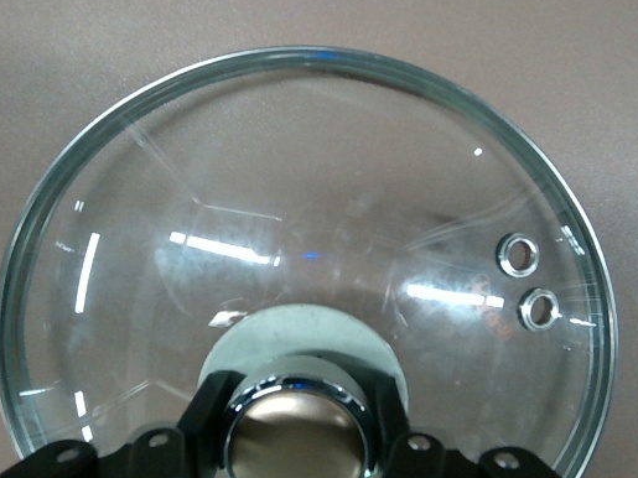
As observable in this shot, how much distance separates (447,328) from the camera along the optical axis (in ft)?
0.607

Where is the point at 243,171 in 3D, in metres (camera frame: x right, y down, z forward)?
(-0.028, -0.026, 0.182)

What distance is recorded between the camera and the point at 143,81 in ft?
0.629

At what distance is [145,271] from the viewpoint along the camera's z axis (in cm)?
19.0

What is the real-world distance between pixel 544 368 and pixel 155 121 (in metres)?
0.177

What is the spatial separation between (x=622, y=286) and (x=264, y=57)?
171 mm

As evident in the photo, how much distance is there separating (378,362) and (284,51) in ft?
0.390

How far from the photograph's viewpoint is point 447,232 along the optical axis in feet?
0.588

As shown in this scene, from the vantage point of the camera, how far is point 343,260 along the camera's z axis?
0.182 m

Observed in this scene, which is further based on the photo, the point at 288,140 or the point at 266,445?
the point at 288,140

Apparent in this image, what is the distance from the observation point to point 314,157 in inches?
7.06

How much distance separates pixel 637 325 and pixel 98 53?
0.247 m

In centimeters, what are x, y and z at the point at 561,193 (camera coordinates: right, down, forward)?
(9.1, -1.7, 17.7)

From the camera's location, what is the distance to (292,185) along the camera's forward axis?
0.181m

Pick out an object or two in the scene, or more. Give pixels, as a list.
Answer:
- glass (302,208)

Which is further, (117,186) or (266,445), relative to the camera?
(117,186)

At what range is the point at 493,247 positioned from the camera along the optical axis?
0.179 m
